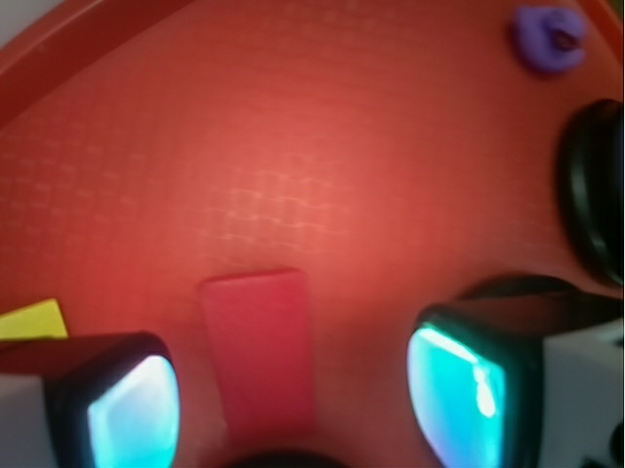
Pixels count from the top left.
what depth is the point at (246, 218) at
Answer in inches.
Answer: 4.4
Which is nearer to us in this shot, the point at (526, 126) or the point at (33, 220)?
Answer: point at (33, 220)
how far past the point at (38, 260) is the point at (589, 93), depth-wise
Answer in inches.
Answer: 1.1
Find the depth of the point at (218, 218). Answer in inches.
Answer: 4.3
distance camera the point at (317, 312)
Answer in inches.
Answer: 4.4
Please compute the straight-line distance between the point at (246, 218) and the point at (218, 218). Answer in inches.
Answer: 0.4
